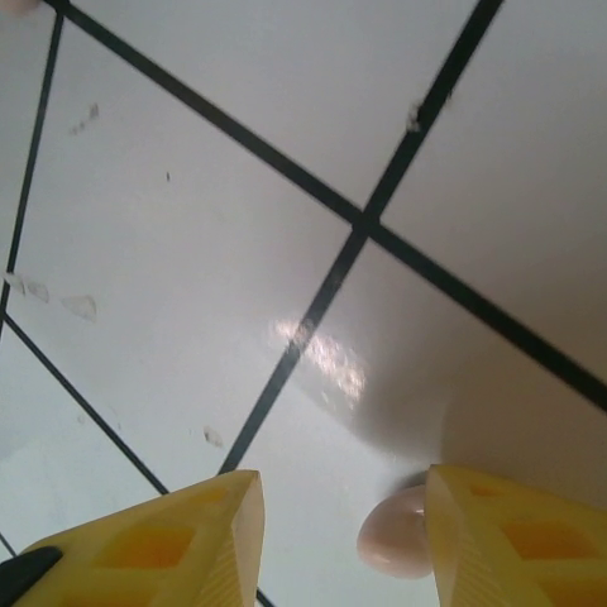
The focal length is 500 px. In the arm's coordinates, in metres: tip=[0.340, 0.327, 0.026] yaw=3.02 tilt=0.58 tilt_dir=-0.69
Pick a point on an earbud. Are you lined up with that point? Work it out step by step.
Earbud: pixel (392, 536)
Going straight down, the gripper lands at: (376, 462)
Offset right in the image ≈ 0.006 m
Offset up in the image ≈ -0.011 m
Image right, in the arm's axes = (cos(yaw), sin(yaw)) = (cos(3.02), sin(3.02)) = (-0.993, 0.121)
Image up, in the arm's axes = (-sin(yaw), cos(yaw)) = (-0.121, -0.993)
Move = offset right × image right + offset up × image up = 0.006 × (-0.993, 0.121) + (-0.011) × (-0.121, -0.993) = (-0.005, 0.012) m
Goal = tip + move = (0.340, 0.327) + (-0.005, 0.012) = (0.335, 0.339) m
Distance to move = √((-0.005)² + 0.012²) = 0.013 m
Lined up (within 0.02 m)? 0.013 < 0.02, so yes
